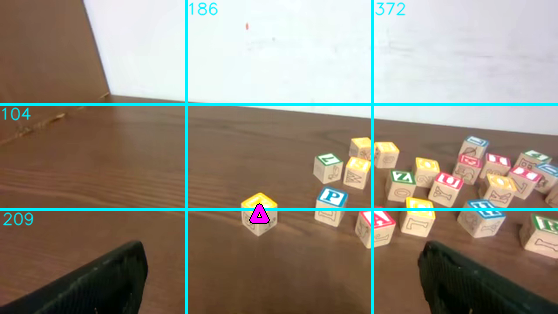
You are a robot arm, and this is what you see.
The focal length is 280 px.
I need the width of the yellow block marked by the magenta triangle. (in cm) 4.7 centimeters.
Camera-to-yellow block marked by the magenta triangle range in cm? 30.3 centimeters.
